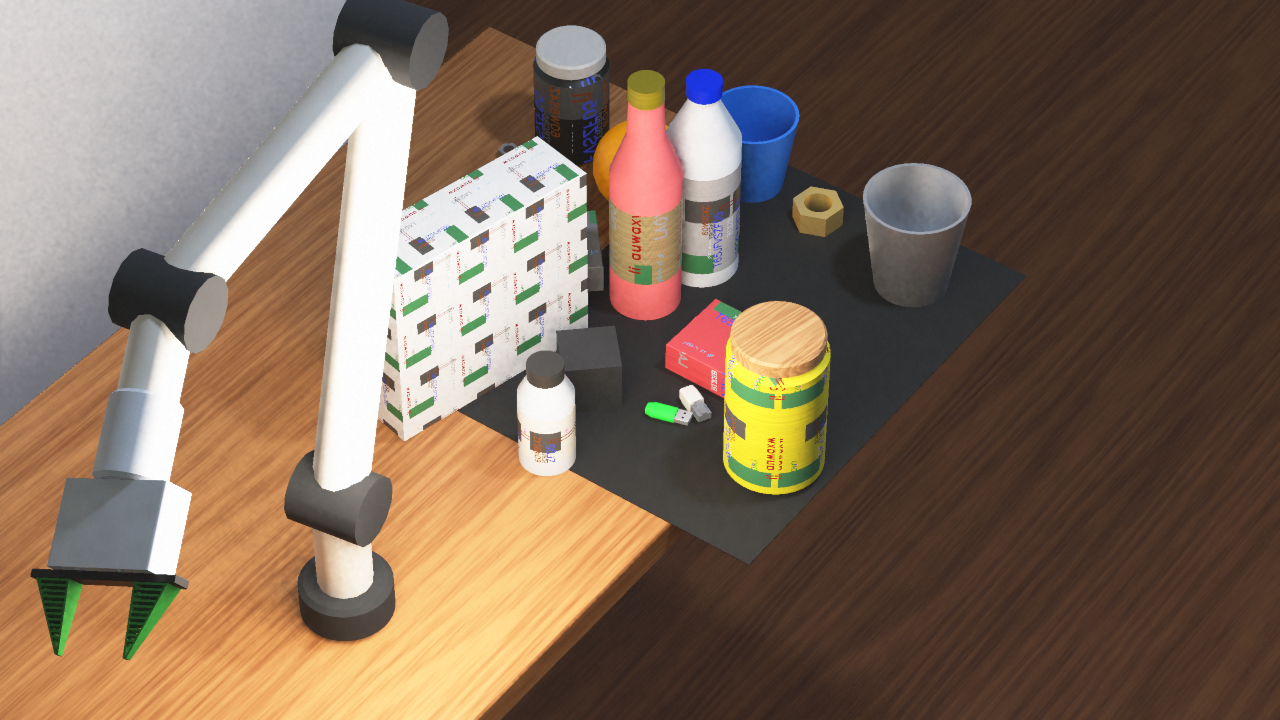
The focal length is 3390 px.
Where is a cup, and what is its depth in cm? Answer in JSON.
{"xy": [914, 230], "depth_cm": 286.1}
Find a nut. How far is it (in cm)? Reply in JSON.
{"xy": [819, 219], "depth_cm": 288.7}
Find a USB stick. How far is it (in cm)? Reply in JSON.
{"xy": [668, 413], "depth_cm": 273.1}
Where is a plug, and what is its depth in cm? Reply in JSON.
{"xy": [694, 403], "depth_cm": 273.7}
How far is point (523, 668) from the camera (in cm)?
254.8
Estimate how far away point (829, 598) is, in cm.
356.7
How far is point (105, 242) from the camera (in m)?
3.04
